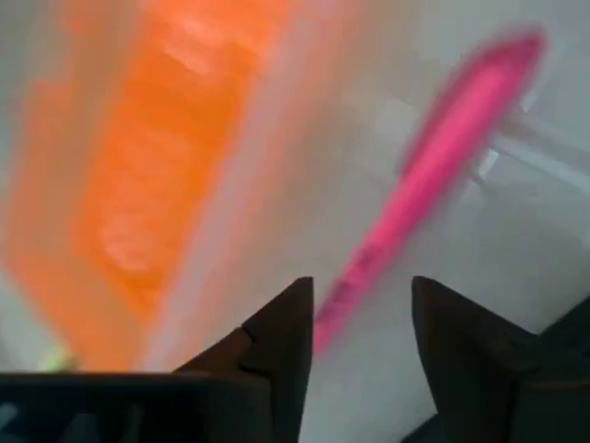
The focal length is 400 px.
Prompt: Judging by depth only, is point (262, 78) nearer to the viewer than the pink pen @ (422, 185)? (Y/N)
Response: N.

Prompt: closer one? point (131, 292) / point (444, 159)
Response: point (444, 159)

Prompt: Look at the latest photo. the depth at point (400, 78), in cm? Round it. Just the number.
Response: 13

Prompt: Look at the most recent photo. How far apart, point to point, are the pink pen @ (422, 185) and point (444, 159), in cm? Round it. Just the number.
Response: 1

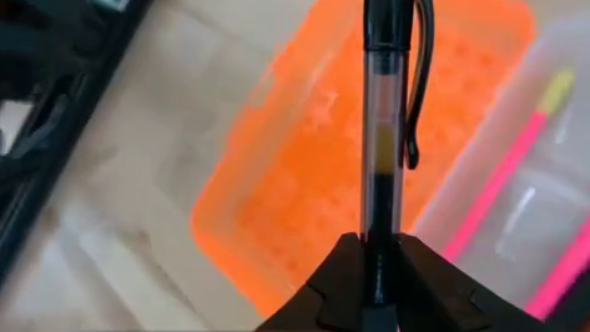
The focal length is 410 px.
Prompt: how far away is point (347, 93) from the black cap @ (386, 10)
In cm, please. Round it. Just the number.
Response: 19

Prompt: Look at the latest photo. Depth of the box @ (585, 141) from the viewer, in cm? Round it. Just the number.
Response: 18

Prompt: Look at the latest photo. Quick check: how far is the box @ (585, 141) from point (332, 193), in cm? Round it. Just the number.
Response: 14

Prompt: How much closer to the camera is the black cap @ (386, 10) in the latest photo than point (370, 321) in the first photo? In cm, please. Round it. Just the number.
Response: 6

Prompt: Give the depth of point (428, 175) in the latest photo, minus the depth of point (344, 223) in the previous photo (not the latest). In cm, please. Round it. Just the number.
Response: 8

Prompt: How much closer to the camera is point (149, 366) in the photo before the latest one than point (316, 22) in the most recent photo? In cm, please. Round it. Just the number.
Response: 7

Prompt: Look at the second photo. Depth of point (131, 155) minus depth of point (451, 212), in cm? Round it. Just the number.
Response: 17

